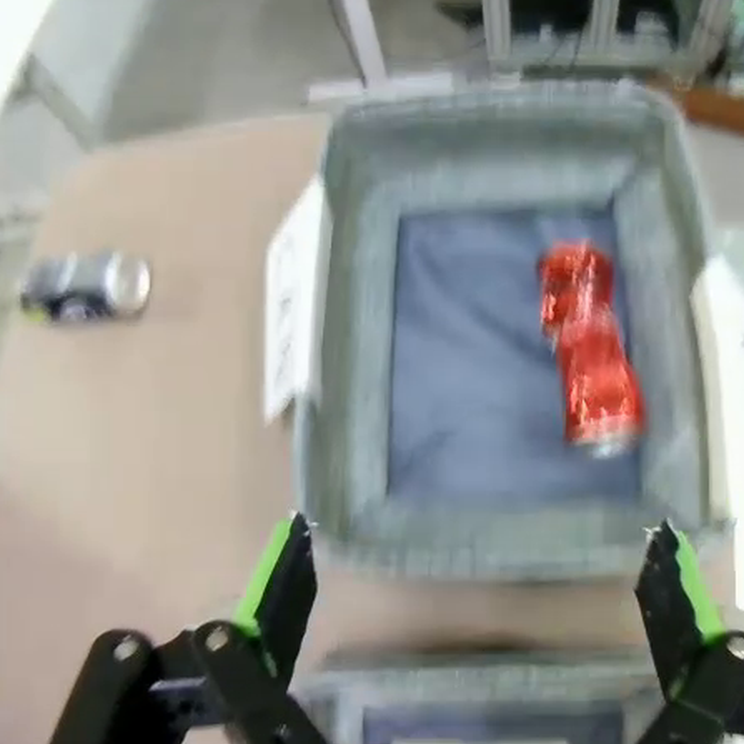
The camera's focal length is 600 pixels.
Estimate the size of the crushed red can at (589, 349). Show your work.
Actual size ≈ 13.4 cm
Edge pixels: (566, 243), (612, 453)
Apparent size = √((612 − 566)² + (453 − 243)²) = 215 px
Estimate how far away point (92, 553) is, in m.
0.400
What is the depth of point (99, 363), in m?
0.443
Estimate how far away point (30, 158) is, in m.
1.451
